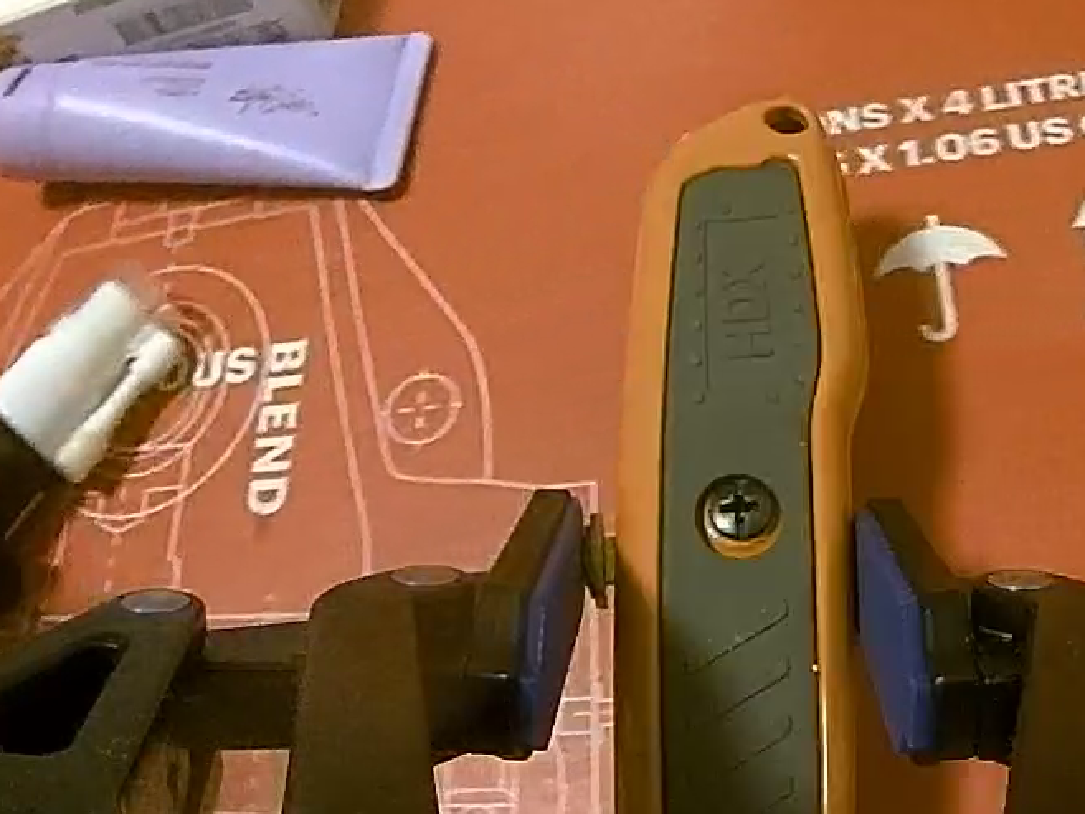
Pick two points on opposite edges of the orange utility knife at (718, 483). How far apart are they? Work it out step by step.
Actual size ≈ 2.7 cm
Opposite edges: (616, 481), (849, 487)
Size in pixels = √((849 − 616)² + (487 − 481)²) = 233 px
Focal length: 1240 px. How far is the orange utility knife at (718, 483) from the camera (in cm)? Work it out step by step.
Depth = focal length × actual size / size in pixels = 1240 × 2.7 / 233 = 14.4 cm
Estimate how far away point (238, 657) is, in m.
0.084
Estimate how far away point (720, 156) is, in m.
0.170
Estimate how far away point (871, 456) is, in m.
0.201
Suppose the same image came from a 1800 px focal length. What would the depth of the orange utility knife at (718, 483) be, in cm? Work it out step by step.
Depth = focal length × actual size / size in pixels = 1800 × 2.7 / 233 = 20.9 cm
